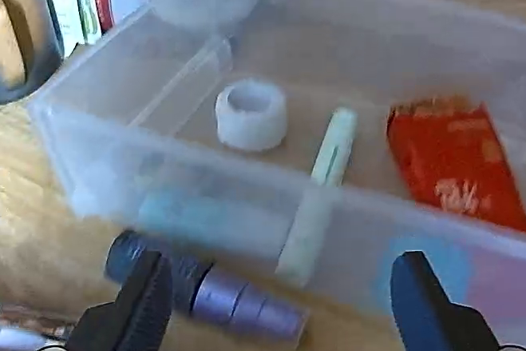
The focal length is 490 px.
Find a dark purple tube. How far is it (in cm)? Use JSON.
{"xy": [208, 288], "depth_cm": 19.1}
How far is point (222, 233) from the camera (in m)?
0.20
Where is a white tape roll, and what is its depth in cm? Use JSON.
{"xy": [252, 116], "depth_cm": 25.8}
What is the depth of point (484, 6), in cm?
34.1
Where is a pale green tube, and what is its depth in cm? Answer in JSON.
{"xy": [336, 148], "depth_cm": 25.5}
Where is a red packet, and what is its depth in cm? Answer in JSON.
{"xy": [456, 164], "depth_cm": 23.9}
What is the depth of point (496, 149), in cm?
24.3
